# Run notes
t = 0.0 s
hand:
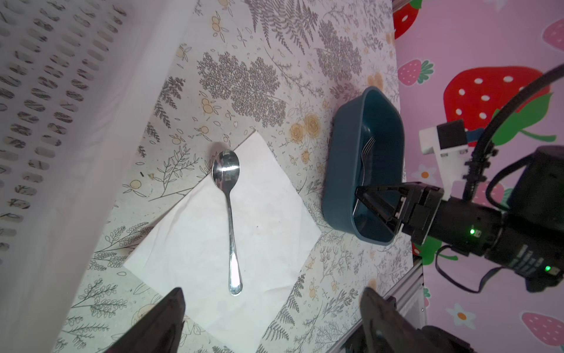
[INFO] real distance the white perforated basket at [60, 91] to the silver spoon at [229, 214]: 17.8 cm.
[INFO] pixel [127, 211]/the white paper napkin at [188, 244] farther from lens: The white paper napkin at [188, 244].
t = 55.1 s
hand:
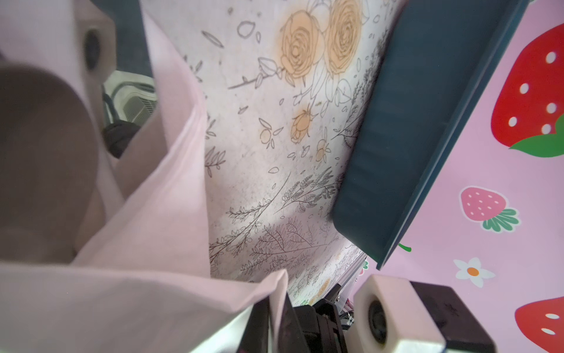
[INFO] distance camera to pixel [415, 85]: 14.3 cm.
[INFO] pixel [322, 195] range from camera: 19.0 cm.
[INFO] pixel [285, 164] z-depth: 12.9 cm.
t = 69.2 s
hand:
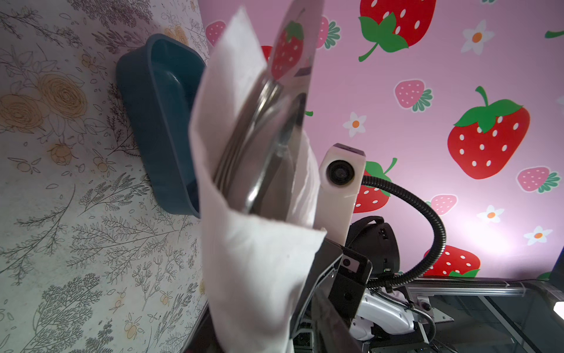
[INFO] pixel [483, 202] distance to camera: 57.0 cm.
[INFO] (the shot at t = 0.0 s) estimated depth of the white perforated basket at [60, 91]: 15.9 cm.
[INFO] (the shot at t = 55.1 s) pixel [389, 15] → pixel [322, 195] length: 14.0 cm.
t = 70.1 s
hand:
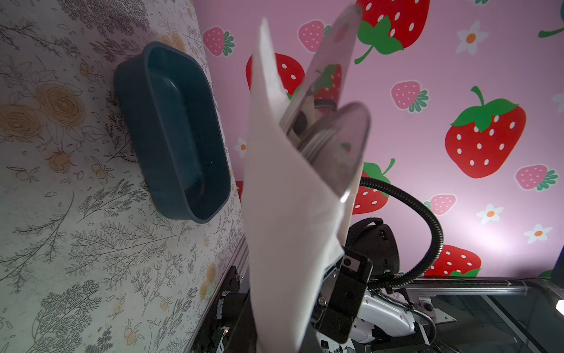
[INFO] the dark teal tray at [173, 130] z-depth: 36.0 cm.
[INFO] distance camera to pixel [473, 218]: 59.1 cm.
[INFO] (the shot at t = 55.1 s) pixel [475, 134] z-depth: 38.8 cm.
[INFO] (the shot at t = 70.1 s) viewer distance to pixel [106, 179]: 23.8 cm.
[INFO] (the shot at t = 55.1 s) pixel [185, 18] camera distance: 6.2 cm.
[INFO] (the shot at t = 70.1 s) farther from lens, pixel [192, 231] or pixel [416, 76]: Pixel [416, 76].
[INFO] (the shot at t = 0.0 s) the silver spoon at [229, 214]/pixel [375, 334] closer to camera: Pixel [375, 334].
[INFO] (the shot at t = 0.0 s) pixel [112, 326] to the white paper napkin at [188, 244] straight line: 8.6 cm.
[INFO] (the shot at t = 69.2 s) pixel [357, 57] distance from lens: 50.8 cm.
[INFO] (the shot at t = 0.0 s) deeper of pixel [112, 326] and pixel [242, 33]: Pixel [242, 33].
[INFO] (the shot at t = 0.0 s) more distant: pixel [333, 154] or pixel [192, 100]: Pixel [333, 154].
